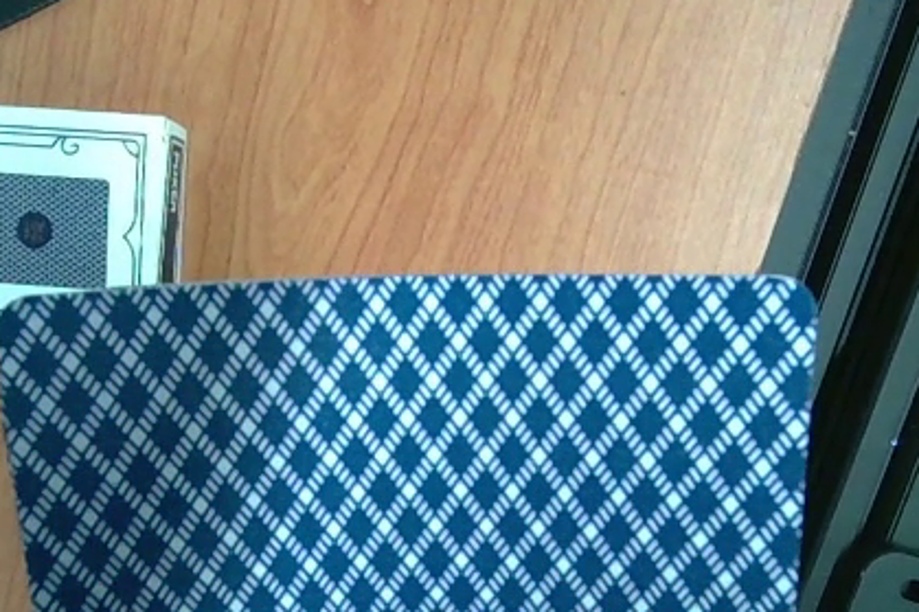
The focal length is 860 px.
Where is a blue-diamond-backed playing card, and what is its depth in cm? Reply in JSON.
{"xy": [415, 564], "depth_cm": 7.0}
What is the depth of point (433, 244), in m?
0.241
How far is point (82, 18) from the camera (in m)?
0.238
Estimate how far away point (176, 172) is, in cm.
23.4
